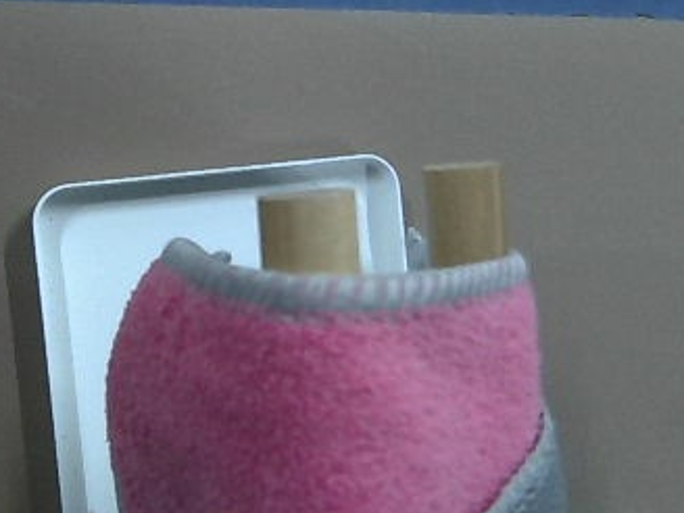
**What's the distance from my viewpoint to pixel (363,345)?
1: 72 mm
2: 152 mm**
2

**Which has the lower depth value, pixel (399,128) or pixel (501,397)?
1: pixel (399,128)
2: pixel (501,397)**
2

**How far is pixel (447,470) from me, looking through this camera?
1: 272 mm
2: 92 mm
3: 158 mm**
3

